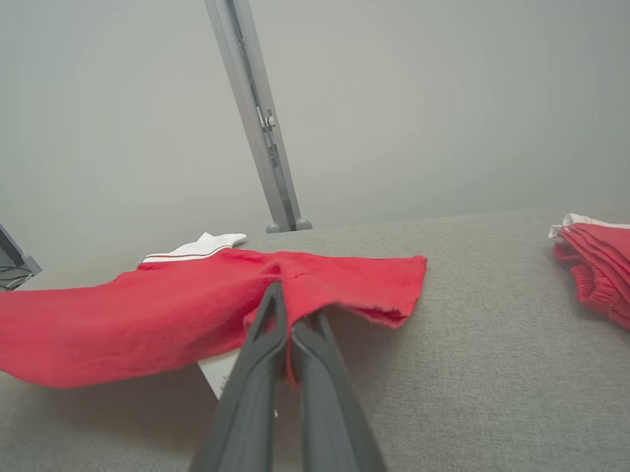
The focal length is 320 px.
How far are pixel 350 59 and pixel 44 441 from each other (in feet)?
2.291

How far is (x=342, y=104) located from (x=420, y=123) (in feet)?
0.511

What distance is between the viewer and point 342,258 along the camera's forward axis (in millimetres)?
367

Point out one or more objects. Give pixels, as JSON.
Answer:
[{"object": "red hem", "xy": [299, 281]}]

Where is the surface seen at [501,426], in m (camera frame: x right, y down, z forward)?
(0.119, 0.122, 0.205)

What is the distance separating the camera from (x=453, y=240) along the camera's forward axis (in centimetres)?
39.8

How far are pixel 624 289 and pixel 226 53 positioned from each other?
0.685 meters

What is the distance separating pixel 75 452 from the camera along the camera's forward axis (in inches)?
9.20

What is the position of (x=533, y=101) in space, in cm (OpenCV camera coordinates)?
(38.0, -23.5, 60.9)

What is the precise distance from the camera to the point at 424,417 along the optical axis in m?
0.217

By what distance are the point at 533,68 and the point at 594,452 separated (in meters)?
0.603

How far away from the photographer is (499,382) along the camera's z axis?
9.08 inches

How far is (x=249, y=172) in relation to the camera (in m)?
0.761

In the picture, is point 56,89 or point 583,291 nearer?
point 583,291

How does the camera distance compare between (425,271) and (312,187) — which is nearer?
(425,271)

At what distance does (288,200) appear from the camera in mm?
804

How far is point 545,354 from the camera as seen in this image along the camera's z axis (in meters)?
0.243

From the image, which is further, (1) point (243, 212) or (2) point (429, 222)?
(1) point (243, 212)
